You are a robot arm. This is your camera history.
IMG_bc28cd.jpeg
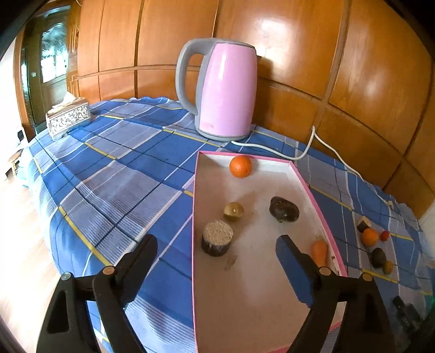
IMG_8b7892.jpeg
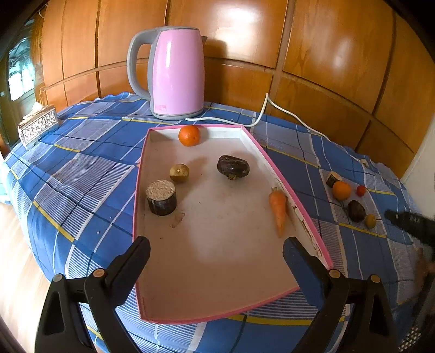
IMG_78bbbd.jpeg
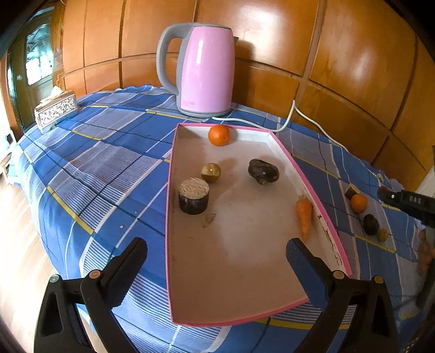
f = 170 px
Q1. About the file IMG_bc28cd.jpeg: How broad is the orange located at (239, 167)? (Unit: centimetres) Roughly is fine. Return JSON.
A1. {"estimate_cm": 4}

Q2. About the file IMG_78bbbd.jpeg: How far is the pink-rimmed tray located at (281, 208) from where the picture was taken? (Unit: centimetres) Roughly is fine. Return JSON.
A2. {"estimate_cm": 21}

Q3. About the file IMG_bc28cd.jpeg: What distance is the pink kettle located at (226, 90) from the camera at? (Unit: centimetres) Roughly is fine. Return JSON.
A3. {"estimate_cm": 31}

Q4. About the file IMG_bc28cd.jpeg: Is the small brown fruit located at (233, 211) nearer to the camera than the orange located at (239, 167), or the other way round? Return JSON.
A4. {"estimate": "small brown fruit"}

